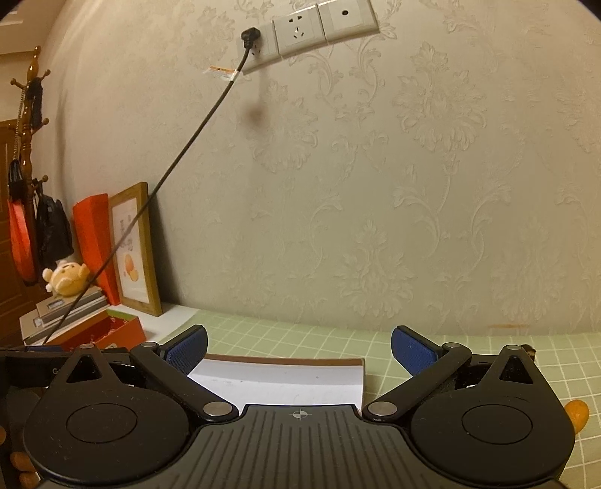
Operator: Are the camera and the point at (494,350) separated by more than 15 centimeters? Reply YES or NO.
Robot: YES
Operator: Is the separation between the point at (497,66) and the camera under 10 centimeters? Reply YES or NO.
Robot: NO
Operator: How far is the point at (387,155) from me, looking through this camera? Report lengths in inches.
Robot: 15.1 inches
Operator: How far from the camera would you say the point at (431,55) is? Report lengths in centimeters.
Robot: 29.7 centimeters
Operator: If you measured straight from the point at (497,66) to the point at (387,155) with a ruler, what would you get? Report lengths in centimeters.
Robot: 23.4 centimeters
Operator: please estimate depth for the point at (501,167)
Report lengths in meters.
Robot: 0.307 meters
